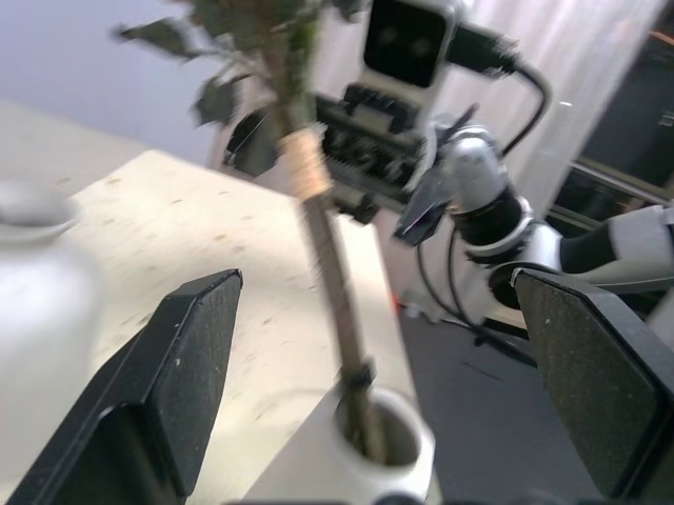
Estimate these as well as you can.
| the point at (565, 382) z distance from camera | 8 centimeters. |
| depth to the point at (655, 419) | 6 centimeters. |
| the point at (160, 456) depth value | 6 centimeters. |
| viewer distance to the point at (62, 360) | 19 centimeters. |
| the point at (669, 266) observed depth | 31 centimeters. |
| the point at (13, 468) camera range | 20 centimeters. |
| the point at (50, 220) depth estimate | 18 centimeters. |
